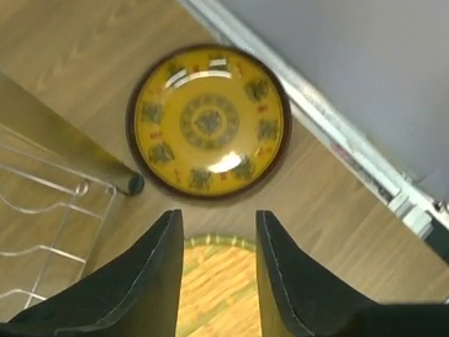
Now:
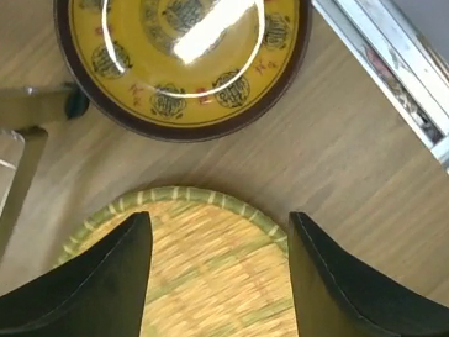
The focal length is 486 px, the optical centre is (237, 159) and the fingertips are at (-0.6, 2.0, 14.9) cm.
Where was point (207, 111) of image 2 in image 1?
[227, 184]
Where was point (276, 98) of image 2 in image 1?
[273, 170]
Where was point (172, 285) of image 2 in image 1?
[206, 317]
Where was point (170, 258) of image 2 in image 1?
[205, 294]
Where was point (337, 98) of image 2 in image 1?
[315, 171]
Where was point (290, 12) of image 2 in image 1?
[277, 117]
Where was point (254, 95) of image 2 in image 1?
[258, 171]
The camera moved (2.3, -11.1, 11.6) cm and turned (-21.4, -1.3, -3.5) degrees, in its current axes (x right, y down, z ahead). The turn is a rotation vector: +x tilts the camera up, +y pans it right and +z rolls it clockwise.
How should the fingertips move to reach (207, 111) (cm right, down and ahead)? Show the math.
Match in image 1: (227, 184)
Lens distortion: small
Without the rotation = (227, 184) rotated by (21.4, 1.3, 3.5) degrees = (242, -3)
Parallax in y = -3 - 111 = -114 px
Pixels from centre = -3 - 159 = -162 px
Depth = (focal length × move down - pixels from centre × move ahead) / parallax = (486 × (-11.1) - (-162) × 11.6) / (-114) = (-5394.6 - (-1879.2)) / (-114) = -3515.4 / (-114) = 30.8 cm
Right of the camera = (x - centre x) × depth / focal length = (207 - 237) × 30.8 / 486 = -1.9 cm
Down from the camera = (y - centre y) × depth / focal length = (111 - 159) × 30.8 / 486 = -3.0 cm
From the fingertips = (right, down, depth) - fingertips = (-1.9, -3.0, 30.8) - (-0.6, 2.0, 14.9) = (-1.3, -5.0, 15.9) cm
Is that point where the fingertips would close? no
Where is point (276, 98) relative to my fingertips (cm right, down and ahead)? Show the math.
Match in image 1: (273, 170)
Lens distortion: small
Without the rotation = (273, 170) rotated by (21.4, 1.3, 3.5) degrees = (292, -16)
Parallax in y = -16 - 98 = -114 px
Pixels from centre = -16 - 159 = -175 px
Depth = (focal length × move down - pixels from centre × move ahead) / parallax = (486 × (-11.1) - (-175) × 11.6) / (-114) = (-5394.6 - (-2030)) / (-114) = -3364.6 / (-114) = 29.5 cm
Right of the camera = (x - centre x) × depth / focal length = (276 - 237) × 29.5 / 486 = 2.4 cm
Down from the camera = (y - centre y) × depth / focal length = (98 - 159) × 29.5 / 486 = -3.7 cm
From the fingertips = (right, down, depth) - fingertips = (2.4, -3.7, 29.5) - (-0.6, 2.0, 14.9) = (3.0, -5.7, 14.6) cm
Is that point where the fingertips would close? no
